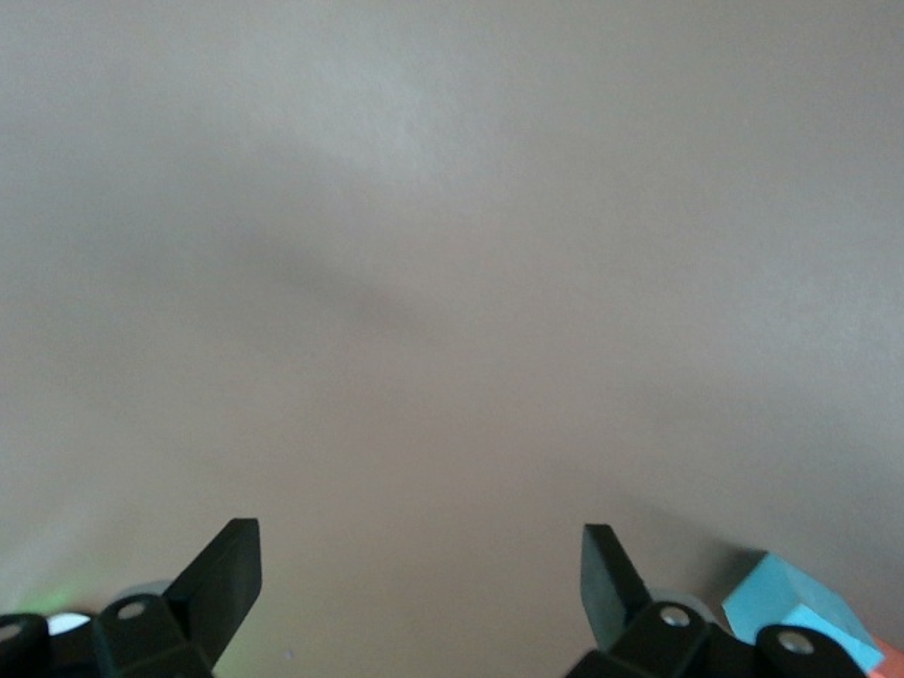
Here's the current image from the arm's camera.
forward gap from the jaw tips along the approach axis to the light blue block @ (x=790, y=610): 18.9 centimeters
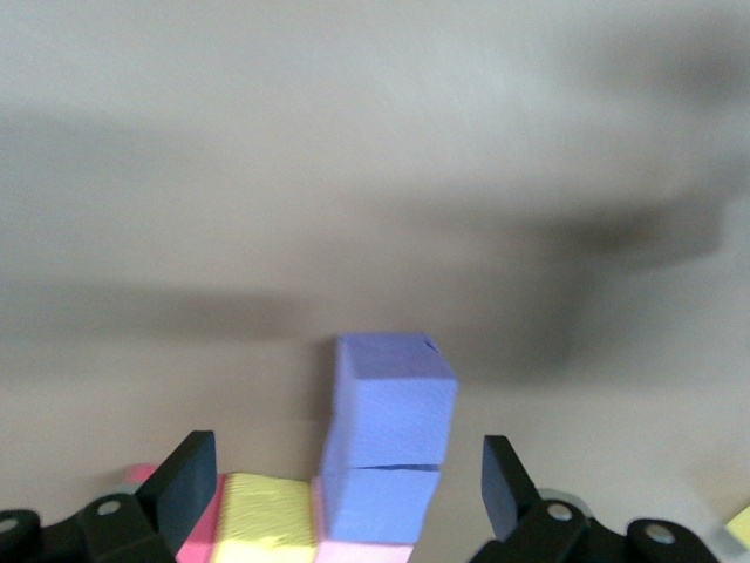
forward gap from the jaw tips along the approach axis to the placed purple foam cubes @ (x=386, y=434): 9.0 centimeters
